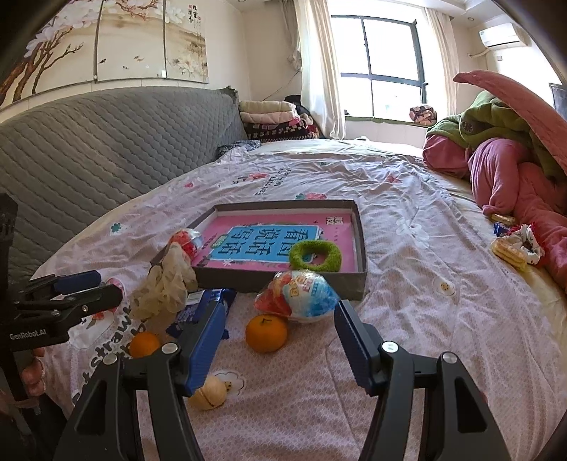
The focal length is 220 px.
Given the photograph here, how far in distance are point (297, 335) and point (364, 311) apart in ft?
0.254

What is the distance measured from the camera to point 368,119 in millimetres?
2331

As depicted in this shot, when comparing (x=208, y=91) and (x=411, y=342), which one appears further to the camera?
(x=208, y=91)

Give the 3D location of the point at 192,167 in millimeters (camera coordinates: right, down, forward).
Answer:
(-524, -471, 1140)

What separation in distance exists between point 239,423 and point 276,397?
38 mm

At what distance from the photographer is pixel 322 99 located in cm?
215.8

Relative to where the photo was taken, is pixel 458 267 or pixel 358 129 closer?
pixel 458 267

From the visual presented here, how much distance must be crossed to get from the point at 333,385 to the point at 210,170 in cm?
89.4

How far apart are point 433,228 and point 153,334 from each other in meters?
0.472

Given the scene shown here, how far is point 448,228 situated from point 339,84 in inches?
103.00

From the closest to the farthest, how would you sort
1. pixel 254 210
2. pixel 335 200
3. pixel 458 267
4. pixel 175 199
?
1. pixel 458 267
2. pixel 335 200
3. pixel 254 210
4. pixel 175 199

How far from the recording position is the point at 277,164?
0.835 meters

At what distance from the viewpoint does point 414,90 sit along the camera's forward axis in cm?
226.6

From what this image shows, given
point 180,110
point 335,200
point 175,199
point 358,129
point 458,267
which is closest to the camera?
point 458,267

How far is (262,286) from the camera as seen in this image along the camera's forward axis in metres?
0.251

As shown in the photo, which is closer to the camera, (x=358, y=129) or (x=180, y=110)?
(x=180, y=110)

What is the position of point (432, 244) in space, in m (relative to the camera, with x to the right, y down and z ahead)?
(0.254, -0.006, 0.302)

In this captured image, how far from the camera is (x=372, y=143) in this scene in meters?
1.347

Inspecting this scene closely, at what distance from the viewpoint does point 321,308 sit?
18.2 centimetres

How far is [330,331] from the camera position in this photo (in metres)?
0.191

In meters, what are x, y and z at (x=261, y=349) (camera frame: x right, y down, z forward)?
(-0.018, 0.090, 0.179)

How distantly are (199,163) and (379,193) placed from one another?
109.3 cm

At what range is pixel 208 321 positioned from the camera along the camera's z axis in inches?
3.78
